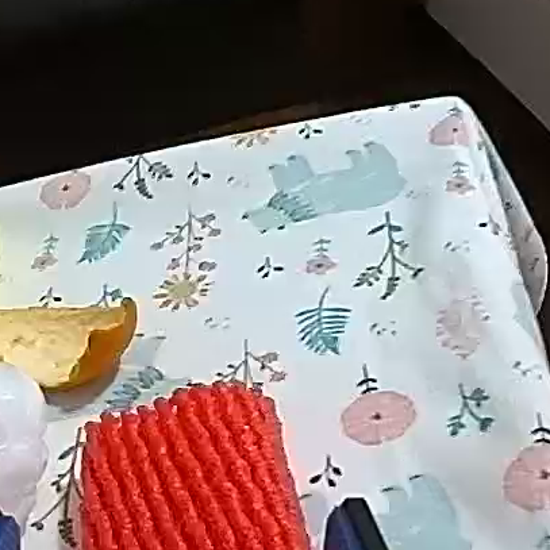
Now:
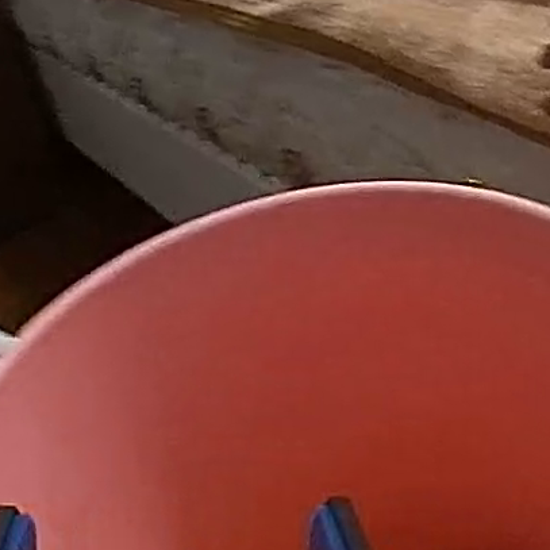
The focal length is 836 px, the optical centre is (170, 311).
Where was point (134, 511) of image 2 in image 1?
out of view
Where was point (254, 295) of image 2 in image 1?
out of view
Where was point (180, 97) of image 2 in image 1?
out of view
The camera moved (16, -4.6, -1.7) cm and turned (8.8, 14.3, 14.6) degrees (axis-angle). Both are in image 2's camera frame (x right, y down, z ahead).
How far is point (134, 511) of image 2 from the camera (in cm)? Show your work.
Same point in image 1: out of view, so can't triangulate
Estimated depth ≈ 31.6 cm
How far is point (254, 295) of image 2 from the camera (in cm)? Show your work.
Same point in image 1: out of view, so can't triangulate
Estimated depth ≈ 30.7 cm
